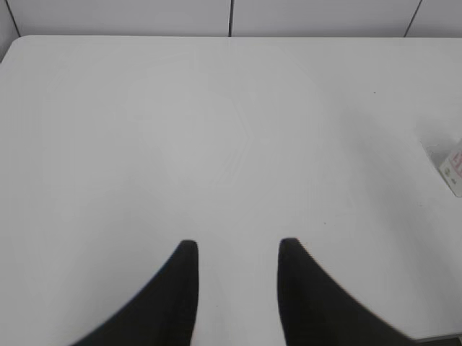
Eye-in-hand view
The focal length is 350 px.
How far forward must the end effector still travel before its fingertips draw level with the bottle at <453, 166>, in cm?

About 31.7 centimetres along the axis.

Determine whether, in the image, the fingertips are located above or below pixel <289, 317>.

The fingertips appear above pixel <289, 317> in the image.

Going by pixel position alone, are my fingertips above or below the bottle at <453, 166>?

The fingertips appear below the bottle at <453, 166> in the camera image.

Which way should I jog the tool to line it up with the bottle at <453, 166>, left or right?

I'm going with right.

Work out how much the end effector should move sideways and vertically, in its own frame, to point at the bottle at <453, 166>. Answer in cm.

The gripper should go 27.2 centimetres right and 9.1 centimetres down.

